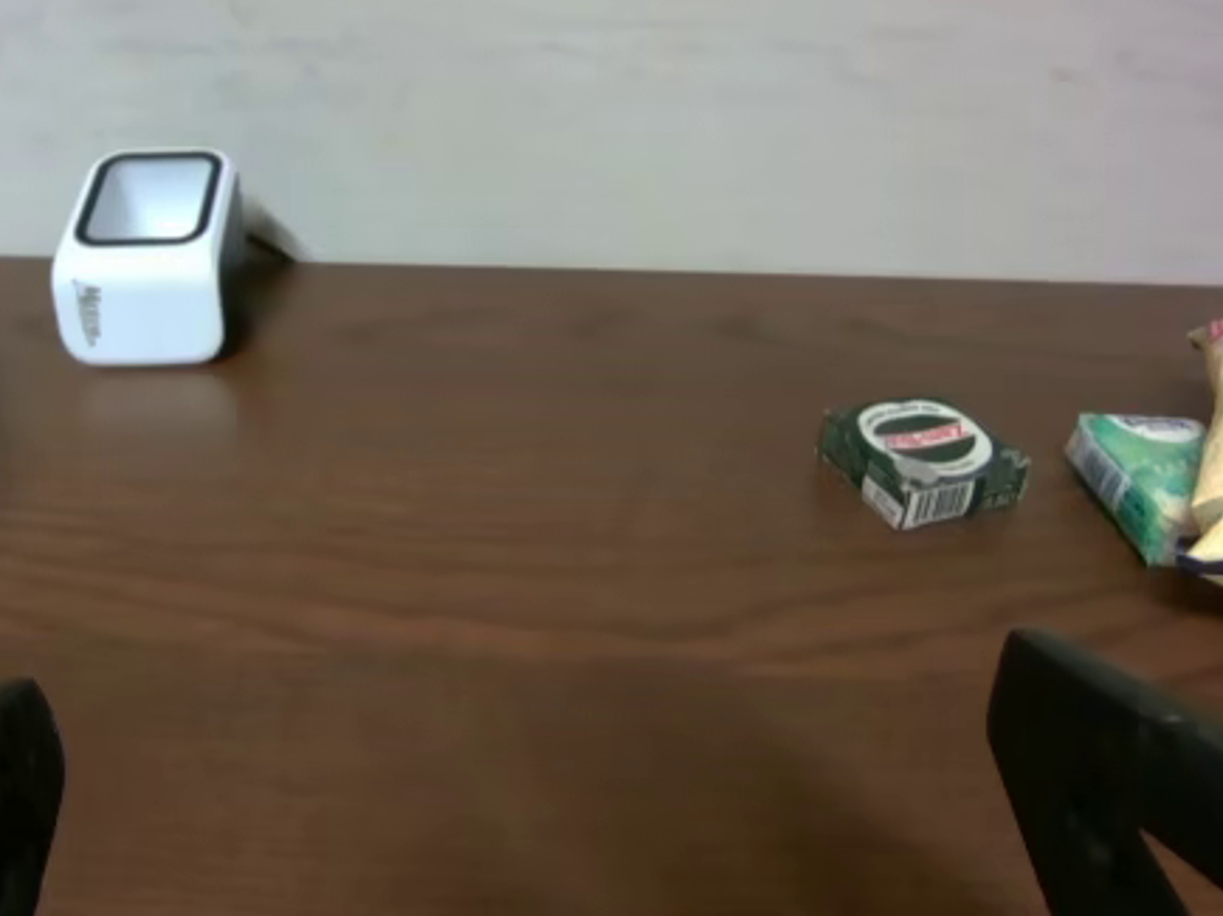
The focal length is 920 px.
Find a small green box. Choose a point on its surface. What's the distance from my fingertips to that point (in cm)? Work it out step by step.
Where the fingertips would meet: at (497, 741), depth ≈ 9.5 cm
Small green box: at (931, 469), depth ≈ 37.6 cm
Forward = object depth − fingertip depth = 37.6 − 9.5 = 28.1 cm
Right of the fingertips ≈ 17.9 cm
Down from the fingertips ≈ -0.8 cm
Distance = √(forward² + right² + down²) = √(28.1² + 17.9² + (-0.8)²) = 33.3 cm
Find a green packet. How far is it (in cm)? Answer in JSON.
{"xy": [1131, 452], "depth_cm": 37.9}
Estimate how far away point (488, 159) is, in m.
0.569
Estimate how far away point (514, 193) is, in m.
0.580
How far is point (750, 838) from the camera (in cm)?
26.3
